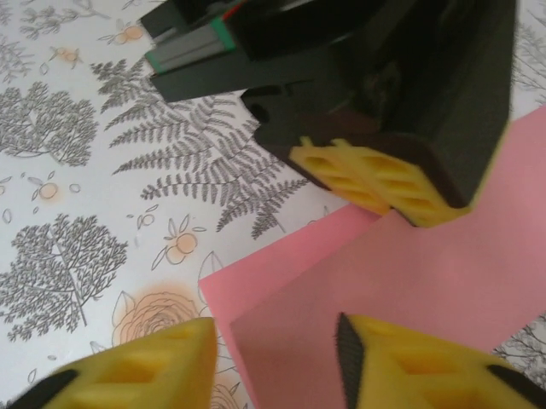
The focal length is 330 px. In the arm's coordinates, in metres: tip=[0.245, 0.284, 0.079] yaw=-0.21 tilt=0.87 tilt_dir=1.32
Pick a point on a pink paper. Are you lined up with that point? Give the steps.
Pink paper: pixel (237, 287)
Spot straight below the gripper: (271, 340)
Error right in the image ≈ -0.016 m
Error up in the image ≈ 0.024 m
Image right, in the arm's axes = (cos(yaw), sin(yaw)) = (cos(-0.21), sin(-0.21)) = (0.978, -0.208)
Image up, in the arm's axes = (-sin(yaw), cos(yaw)) = (0.208, 0.978)
Move = error right × image right + error up × image up = -0.016 × (0.978, -0.208) + 0.024 × (0.208, 0.978) = (-0.011, 0.027) m
New position = tip + move = (0.245, 0.284) + (-0.011, 0.027) = (0.234, 0.311) m
Length of the move = √((-0.011)² + 0.027²) = 0.029 m
Lined up (within 0.02 m)? 0.029 ≥ 0.02, so no
